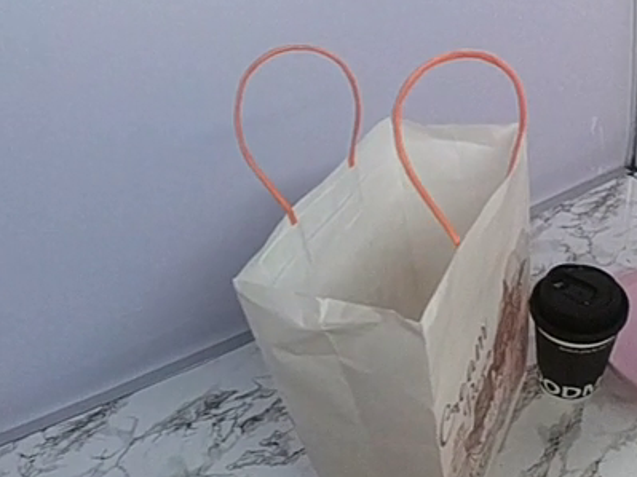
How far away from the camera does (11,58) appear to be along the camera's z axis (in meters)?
0.44

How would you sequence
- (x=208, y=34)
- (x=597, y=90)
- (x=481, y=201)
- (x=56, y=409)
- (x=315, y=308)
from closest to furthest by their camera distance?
1. (x=315, y=308)
2. (x=481, y=201)
3. (x=208, y=34)
4. (x=56, y=409)
5. (x=597, y=90)

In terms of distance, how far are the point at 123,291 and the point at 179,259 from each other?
0.249ft

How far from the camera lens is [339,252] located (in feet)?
1.23

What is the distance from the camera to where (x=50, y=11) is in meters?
0.43

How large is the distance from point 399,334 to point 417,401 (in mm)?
48

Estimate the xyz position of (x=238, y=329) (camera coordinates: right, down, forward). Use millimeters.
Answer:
(-101, 114, 671)

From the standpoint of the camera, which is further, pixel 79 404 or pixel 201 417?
pixel 79 404

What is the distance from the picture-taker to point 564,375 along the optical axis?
43.7 centimetres

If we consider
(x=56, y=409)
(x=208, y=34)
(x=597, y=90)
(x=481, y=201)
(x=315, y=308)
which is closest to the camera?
(x=315, y=308)

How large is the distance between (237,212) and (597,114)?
0.56 m

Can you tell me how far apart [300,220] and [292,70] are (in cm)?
26.9

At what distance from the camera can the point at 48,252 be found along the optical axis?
535 millimetres

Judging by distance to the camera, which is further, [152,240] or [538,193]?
[538,193]

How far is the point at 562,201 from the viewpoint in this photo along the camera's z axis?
2.414 feet

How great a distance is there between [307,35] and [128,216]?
0.27 meters

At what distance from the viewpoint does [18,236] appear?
51.4cm

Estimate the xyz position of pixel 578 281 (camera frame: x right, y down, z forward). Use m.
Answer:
(0.227, 0.036, 0.432)

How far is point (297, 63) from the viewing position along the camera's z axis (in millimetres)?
546

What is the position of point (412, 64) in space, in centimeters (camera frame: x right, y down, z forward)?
(10.7, -20.1, 59.3)

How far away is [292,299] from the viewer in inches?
10.62

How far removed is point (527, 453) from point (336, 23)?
1.529 ft
